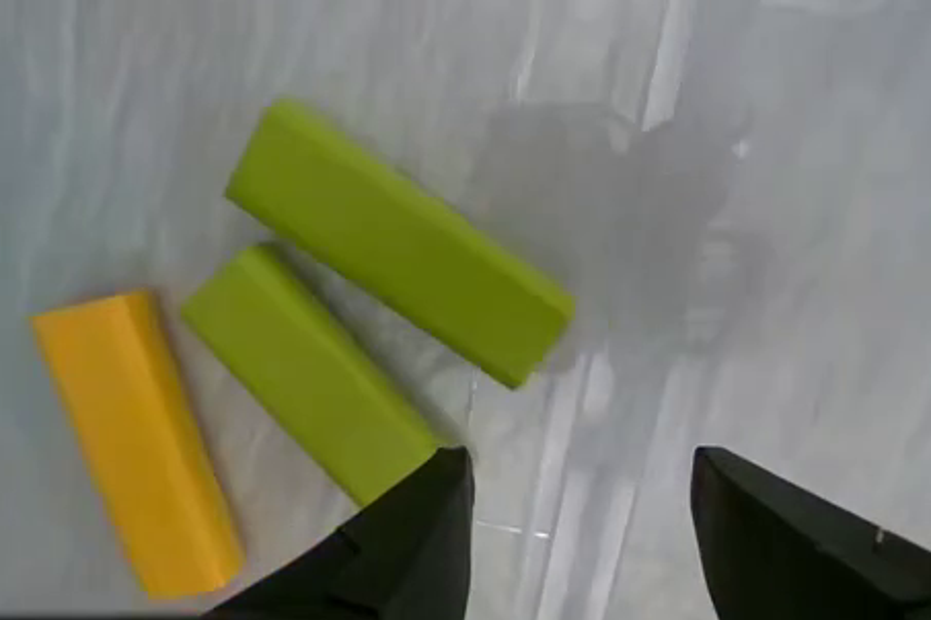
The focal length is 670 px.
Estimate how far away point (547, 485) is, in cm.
17.9
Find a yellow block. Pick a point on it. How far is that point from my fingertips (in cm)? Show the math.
Where the fingertips would meet: at (574, 483), depth: about 10.9 cm
Yellow block: at (138, 436), depth: about 16.0 cm
Ahead = object depth - fingertip depth = 16.0 - 10.9 = 5.1 cm
Right of the fingertips: about -10.0 cm
Down from the fingertips: about -0.3 cm
Straight-line distance = sqrt(ahead^2 + right^2 + down^2) = sqrt(5.1^2 + (-10.0)^2 + (-0.3)^2) = 11.2 cm
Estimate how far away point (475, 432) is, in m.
0.175
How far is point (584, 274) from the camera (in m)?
0.164
